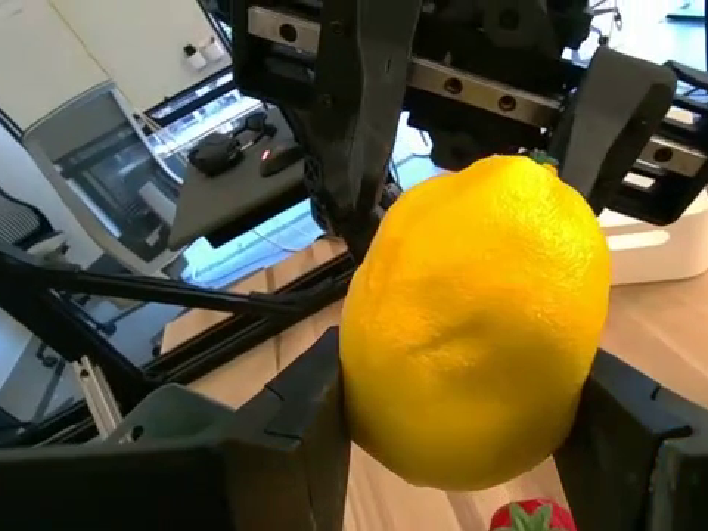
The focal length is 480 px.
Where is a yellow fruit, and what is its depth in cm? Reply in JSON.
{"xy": [475, 307], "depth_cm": 7.4}
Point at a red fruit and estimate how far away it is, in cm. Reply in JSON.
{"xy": [521, 511], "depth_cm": 28.9}
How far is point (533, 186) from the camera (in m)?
0.079
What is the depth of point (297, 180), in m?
0.871
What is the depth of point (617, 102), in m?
0.143
